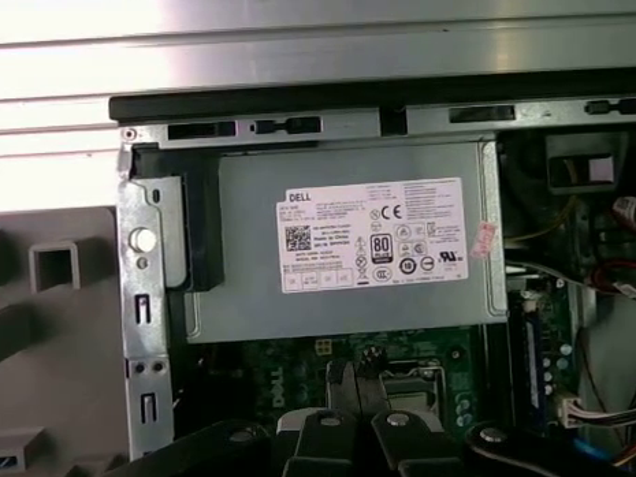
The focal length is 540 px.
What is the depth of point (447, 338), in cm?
36.4
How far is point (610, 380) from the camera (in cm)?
36.8
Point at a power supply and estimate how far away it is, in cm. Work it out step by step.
Position in the image: (348, 246)
Opposite edges: (220, 246), (496, 227)
Apparent size = √((496 − 220)² + (246 − 227)²) = 277 px
True size ≈ 11.4 cm
Distance from the camera = focal length × true size ÷ apparent size = 540 × 11.4 ÷ 277 = 22.2 cm
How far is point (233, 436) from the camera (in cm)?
10.4
